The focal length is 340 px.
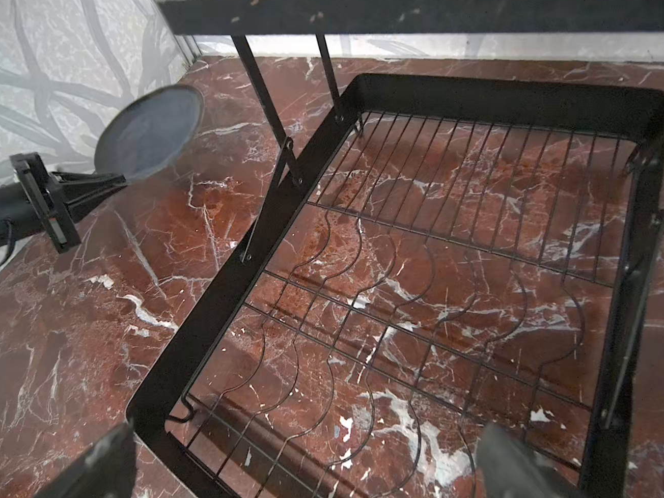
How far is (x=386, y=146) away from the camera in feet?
1.443

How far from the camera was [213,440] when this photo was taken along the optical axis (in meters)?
0.301

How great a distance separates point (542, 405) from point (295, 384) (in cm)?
18.6

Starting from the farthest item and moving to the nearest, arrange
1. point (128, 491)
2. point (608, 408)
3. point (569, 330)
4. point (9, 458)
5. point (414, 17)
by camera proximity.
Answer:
point (9, 458)
point (569, 330)
point (608, 408)
point (414, 17)
point (128, 491)

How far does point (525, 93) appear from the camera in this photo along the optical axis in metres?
0.345

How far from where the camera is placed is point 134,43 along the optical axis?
2.184 ft

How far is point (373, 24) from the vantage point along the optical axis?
0.135 meters

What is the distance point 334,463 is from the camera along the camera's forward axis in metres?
0.254

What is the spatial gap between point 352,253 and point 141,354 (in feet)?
0.831

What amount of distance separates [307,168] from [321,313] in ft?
0.484

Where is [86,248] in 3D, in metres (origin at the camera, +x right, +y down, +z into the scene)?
(-0.364, -0.001, 0.478)

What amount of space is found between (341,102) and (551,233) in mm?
251

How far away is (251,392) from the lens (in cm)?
31.6

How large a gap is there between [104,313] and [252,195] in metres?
0.231

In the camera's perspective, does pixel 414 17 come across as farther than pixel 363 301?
No

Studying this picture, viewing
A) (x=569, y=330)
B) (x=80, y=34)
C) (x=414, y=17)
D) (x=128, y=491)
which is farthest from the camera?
(x=80, y=34)

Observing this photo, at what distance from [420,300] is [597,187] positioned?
197mm

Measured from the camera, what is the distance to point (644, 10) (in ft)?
0.332

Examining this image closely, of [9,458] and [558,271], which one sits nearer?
[558,271]

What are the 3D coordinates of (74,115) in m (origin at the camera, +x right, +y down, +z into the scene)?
(-0.489, -0.235, 0.606)

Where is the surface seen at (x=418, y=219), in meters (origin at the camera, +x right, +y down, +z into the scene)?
(0.090, -0.030, 0.373)

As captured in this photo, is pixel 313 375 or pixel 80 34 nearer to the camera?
pixel 313 375

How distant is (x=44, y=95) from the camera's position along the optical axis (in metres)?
0.559
